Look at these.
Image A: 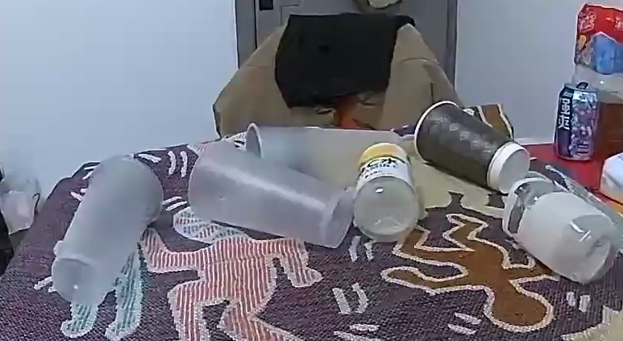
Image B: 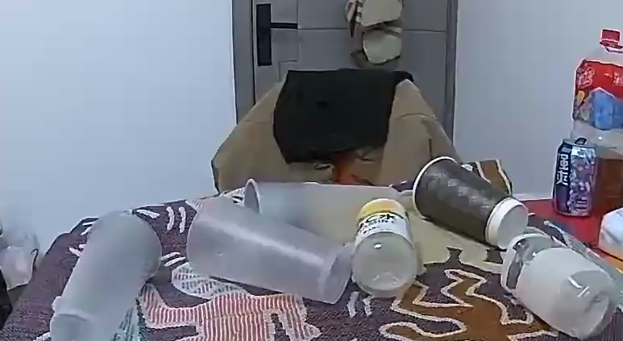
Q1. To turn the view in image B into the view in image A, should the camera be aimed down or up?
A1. down

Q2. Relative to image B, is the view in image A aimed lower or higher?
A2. lower

